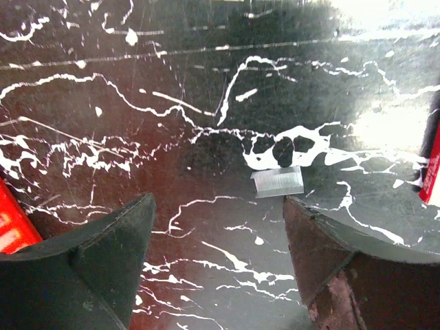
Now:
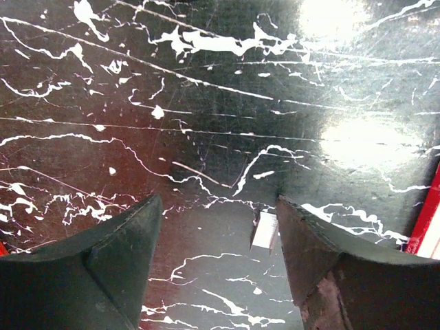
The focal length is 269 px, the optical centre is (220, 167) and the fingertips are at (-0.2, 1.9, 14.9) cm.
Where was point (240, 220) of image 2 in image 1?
[230, 154]
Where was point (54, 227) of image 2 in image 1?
[57, 181]
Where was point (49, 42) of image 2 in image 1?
out of view
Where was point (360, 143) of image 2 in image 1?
[351, 39]
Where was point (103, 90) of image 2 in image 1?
[78, 21]
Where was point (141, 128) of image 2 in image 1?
[119, 59]
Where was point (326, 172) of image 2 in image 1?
[315, 83]
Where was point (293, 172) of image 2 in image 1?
[278, 88]
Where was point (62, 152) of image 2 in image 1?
[53, 96]
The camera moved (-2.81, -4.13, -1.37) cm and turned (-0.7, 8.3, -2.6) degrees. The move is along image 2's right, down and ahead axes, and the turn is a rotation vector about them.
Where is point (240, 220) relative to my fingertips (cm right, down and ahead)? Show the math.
In image 1: (230, 154)
Lens distortion: small
Corrected for the turn = (230, 154) rotated by (0.7, -8.3, 2.6) degrees = (192, 150)
Shift in y = 150 - 220 = -70 px
Pixels from centre = 150 - 167 = -17 px
Depth = (focal length · move down - pixels from centre · move ahead) / shift = (269 · (-4.13) - (-17) · (-1.37)) / (-70) = (-1110.97 - 23.29) / (-70) = -1134.26 / (-70) = 16.2 cm
Right of the camera = (x - centre x) · depth / focal length = (240 - 220) · 16.2 / 269 = 1.2 cm
Down from the camera = (y - centre y) · depth / focal length = (220 - 167) · 16.2 / 269 = 3.2 cm
From the fingertips = (right, down, depth) - fingertips = (1.2, 3.2, 16.2) - (-0.2, 1.9, 14.9) = (1.4, 1.3, 1.3) cm
If I closed now, would that point be between the fingertips? maybe
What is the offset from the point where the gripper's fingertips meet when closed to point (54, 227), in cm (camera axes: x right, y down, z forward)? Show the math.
In image 1: (57, 181)
Lens distortion: small
Corrected for the turn = (57, 181) rotated by (0.7, -8.3, 2.6) degrees = (-2, 170)
Shift in y = 170 - 227 = -57 px
Pixels from centre = 170 - 167 = 3 px
Depth = (focal length · move down - pixels from centre · move ahead) / shift = (269 · (-4.13) - 3 · (-1.37)) / (-57) = (-1110.97 - (-4.11)) / (-57) = -1106.86 / (-57) = 19.4 cm
Right of the camera ≈ -12.1 cm
Down from the camera ≈ 4.4 cm
From the fingertips = (right, down, depth) - fingertips = (-12.1, 4.4, 19.4) - (-0.2, 1.9, 14.9) = (-11.9, 2.5, 4.5) cm
If I closed now, would that point be between the fingertips? no
